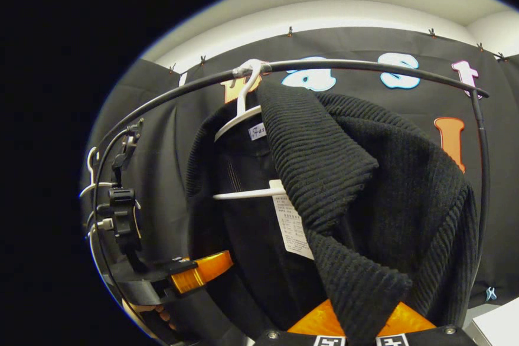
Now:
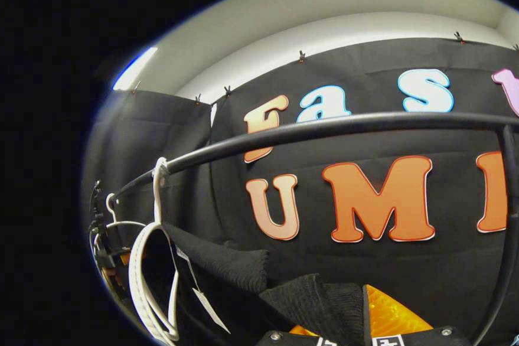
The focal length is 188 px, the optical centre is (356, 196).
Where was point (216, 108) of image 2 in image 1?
[186, 77]
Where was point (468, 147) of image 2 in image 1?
[428, 111]
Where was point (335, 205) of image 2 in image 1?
hidden
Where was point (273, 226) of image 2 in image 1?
hidden
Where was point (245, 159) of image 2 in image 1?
hidden
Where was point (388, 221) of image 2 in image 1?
hidden
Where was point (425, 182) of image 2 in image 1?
hidden
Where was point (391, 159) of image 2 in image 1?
hidden
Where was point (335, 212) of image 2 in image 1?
hidden
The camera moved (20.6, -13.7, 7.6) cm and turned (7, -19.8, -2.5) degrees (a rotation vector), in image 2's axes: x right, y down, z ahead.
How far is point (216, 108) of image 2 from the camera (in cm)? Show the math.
Same point in image 1: (186, 77)
Lens distortion: too large to triangulate
Depth by eye: about 89.0 cm
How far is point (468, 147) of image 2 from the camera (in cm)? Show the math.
Same point in image 1: (428, 111)
Lens distortion: too large to triangulate
Depth by eye: about 56.6 cm
